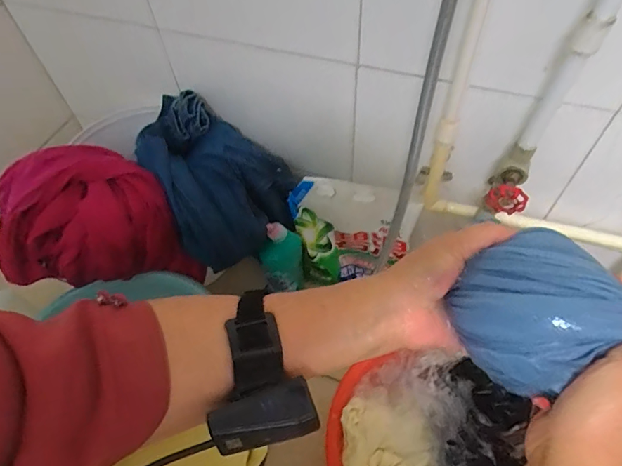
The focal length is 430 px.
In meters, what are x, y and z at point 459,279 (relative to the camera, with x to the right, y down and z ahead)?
(0.116, 0.037, 0.335)

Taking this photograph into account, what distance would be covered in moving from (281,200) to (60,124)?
675mm

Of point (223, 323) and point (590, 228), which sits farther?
point (590, 228)

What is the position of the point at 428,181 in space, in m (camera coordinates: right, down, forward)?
(0.195, -0.086, 0.714)

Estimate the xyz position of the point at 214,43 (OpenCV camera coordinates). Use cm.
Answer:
(-16.7, -32.8, 74.5)

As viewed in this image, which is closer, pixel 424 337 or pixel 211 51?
pixel 424 337

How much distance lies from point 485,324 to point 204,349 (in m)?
0.20

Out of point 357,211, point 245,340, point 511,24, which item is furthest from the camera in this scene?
point 357,211

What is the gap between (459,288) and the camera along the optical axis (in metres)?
0.33

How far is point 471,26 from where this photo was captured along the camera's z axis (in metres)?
0.50

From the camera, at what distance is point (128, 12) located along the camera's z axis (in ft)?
2.57

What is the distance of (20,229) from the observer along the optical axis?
65.9 centimetres

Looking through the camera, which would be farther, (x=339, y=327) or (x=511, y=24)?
(x=511, y=24)

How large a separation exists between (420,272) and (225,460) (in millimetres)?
247

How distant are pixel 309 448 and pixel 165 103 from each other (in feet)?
2.22

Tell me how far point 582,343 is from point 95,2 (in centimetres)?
89.2

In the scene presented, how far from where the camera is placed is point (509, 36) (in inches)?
19.76

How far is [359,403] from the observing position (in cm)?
67.3

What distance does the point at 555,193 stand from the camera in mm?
666

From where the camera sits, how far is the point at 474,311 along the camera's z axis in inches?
12.46

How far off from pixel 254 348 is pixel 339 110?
20.80 inches

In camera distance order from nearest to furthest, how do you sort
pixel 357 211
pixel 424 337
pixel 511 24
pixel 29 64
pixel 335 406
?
pixel 424 337
pixel 511 24
pixel 335 406
pixel 357 211
pixel 29 64

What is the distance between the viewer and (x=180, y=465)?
354 mm
